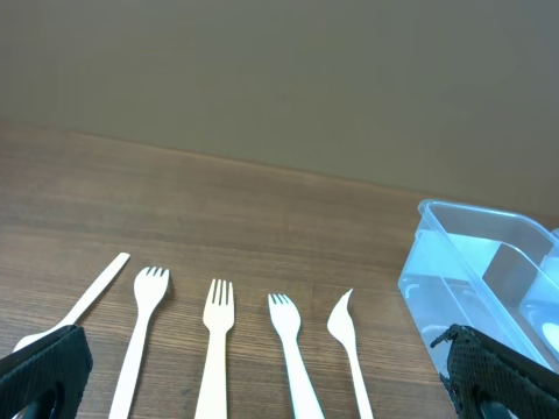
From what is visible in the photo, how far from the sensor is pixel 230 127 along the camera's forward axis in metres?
0.593

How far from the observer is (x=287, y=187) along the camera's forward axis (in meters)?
0.567

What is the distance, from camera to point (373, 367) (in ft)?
1.029

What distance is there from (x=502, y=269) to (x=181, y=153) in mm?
463

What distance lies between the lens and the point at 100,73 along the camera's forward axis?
54.5cm

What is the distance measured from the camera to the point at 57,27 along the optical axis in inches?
20.17

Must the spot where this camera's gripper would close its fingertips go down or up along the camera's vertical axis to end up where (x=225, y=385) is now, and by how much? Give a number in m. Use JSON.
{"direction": "down", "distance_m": 0.092}

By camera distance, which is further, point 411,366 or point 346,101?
point 346,101

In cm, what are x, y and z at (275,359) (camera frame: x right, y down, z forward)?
(-0.3, 11.9, 29.9)

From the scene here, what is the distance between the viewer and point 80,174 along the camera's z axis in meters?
0.480

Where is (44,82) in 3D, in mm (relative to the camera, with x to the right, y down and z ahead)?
(-349, -190, 549)

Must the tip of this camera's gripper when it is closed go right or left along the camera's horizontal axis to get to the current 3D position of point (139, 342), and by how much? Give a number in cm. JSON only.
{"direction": "left", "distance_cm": 10.3}

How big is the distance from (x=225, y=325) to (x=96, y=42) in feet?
1.467

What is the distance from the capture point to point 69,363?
0.086 meters

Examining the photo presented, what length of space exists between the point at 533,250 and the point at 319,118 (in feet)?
1.102

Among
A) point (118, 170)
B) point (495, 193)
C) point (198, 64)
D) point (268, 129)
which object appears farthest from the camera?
point (495, 193)

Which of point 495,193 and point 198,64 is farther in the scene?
point 495,193

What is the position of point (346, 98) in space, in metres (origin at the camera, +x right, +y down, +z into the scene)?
(0.100, -0.167, 0.571)

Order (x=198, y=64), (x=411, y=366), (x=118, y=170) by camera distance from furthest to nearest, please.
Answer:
1. (x=198, y=64)
2. (x=118, y=170)
3. (x=411, y=366)

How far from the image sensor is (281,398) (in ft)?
0.890

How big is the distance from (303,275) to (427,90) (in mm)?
356

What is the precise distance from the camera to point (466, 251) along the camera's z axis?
40.5cm

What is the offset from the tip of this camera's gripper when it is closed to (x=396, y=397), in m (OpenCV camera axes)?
(0.094, 0.112, 0.198)

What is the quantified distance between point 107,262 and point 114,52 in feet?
1.100

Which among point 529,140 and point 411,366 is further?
point 529,140

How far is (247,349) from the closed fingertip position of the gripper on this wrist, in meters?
0.222

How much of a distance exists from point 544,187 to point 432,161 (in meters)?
0.210
